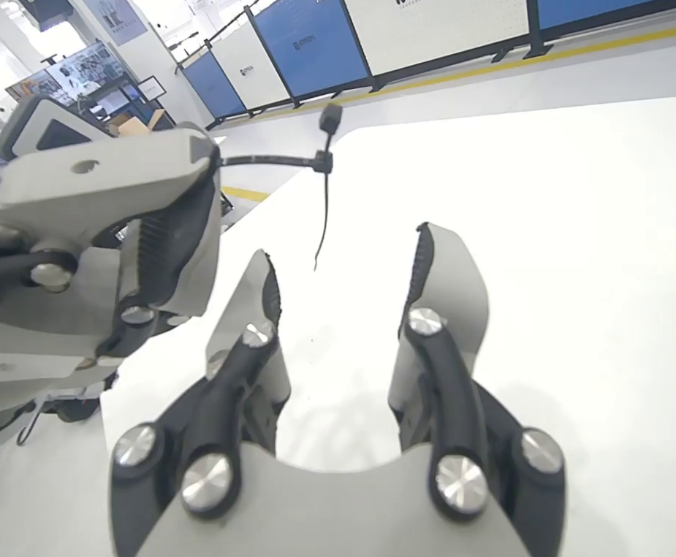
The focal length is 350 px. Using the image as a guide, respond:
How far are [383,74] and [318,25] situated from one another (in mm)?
751

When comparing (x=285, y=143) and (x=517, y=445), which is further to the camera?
(x=285, y=143)

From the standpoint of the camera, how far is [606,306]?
0.205 m

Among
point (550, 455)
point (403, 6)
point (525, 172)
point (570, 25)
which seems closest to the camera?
point (550, 455)

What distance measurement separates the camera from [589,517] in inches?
5.92

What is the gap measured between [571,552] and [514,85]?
2293 millimetres

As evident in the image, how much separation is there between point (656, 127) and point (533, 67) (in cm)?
212.3

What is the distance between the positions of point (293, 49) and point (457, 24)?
173.8 cm

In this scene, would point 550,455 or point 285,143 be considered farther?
point 285,143

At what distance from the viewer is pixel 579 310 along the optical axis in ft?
0.690

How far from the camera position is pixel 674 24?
1.474 m

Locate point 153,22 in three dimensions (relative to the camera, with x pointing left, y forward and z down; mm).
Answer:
(2484, 4266, -3492)

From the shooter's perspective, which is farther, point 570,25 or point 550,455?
point 570,25

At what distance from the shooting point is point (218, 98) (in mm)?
4546

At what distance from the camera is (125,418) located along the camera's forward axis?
340mm

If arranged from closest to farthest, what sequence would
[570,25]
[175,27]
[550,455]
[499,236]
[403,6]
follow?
[550,455]
[499,236]
[570,25]
[403,6]
[175,27]

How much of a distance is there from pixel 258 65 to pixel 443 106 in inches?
102.51

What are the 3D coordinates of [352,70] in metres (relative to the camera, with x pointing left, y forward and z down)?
(-0.162, 2.929, -1.962)

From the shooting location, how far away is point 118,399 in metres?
0.368

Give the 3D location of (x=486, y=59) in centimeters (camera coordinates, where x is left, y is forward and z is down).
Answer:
(-107.9, 221.4, -158.1)

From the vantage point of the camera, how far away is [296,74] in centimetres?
340.6

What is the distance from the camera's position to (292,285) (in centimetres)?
37.1

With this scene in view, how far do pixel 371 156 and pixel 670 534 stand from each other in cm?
49.0
